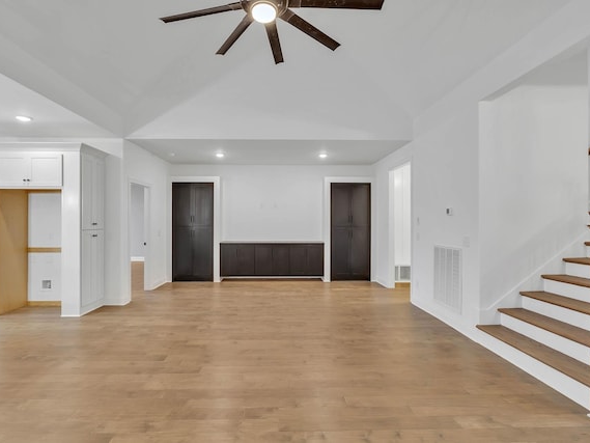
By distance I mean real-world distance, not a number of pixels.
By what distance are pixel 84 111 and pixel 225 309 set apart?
335cm

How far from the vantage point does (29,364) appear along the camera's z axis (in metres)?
3.13

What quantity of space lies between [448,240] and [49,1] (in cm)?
499

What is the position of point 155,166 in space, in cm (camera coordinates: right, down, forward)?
(-279, -109, 659)

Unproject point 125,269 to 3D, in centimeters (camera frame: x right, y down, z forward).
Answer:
(-280, 79, 547)

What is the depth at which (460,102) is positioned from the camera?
13.5ft

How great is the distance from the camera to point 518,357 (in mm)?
3156

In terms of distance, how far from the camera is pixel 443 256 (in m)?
4.59

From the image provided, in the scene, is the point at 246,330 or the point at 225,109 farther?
the point at 225,109

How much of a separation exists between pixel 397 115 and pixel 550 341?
369 centimetres

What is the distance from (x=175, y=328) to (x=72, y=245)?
1.99 meters

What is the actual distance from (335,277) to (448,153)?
4070mm

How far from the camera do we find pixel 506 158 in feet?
12.4

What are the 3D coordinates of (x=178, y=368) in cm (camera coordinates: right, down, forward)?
(-108, 137, 308)

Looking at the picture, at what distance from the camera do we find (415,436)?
2.16 metres

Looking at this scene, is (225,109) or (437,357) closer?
(437,357)

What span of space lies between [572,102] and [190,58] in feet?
15.2

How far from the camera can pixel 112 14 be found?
3.34 m

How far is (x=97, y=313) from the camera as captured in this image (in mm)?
4869

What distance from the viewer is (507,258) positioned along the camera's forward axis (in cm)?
379

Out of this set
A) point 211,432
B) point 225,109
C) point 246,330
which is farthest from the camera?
point 225,109

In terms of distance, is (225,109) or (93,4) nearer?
(93,4)

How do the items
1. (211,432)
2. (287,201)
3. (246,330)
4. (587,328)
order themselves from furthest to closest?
(287,201), (246,330), (587,328), (211,432)
